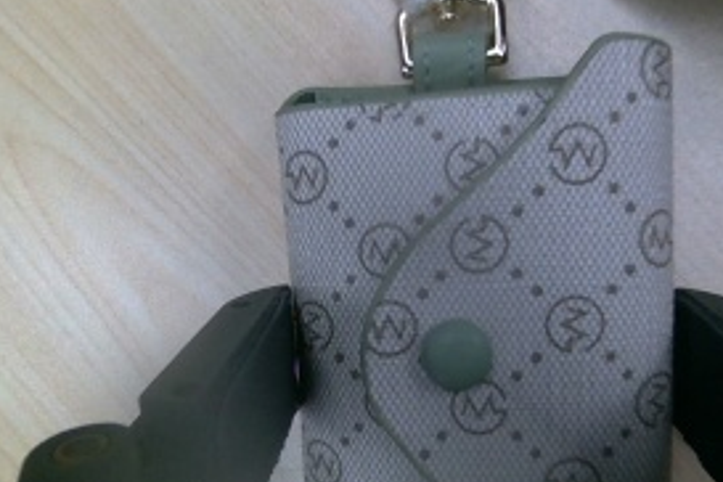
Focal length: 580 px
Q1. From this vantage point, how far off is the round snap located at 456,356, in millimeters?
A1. Depth: 85 millimeters.

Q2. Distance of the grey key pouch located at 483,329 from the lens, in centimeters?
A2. 8.5 centimeters from the camera.

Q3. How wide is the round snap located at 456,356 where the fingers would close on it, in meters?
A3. roughly 0.011 meters

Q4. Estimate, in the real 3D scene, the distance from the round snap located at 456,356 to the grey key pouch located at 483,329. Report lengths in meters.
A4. Close to 0.005 meters.

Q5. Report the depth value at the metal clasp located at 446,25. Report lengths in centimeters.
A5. Somewhere near 9.7 centimeters.

